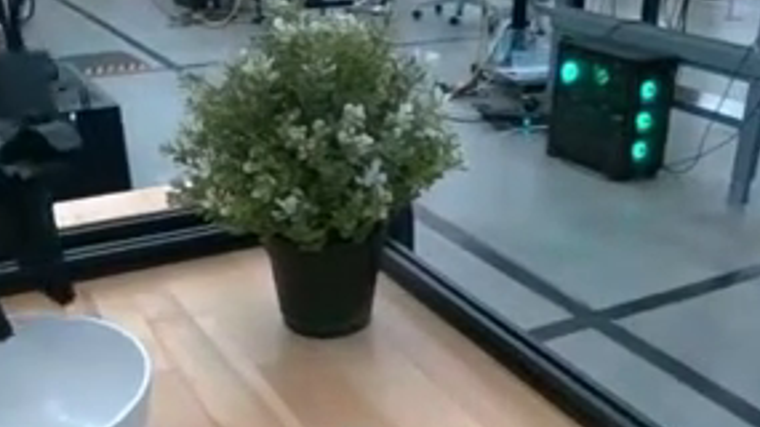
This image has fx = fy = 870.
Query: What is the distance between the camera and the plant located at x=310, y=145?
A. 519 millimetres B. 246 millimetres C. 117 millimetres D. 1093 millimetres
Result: A. 519 millimetres
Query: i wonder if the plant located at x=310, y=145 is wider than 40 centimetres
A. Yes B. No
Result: B. No
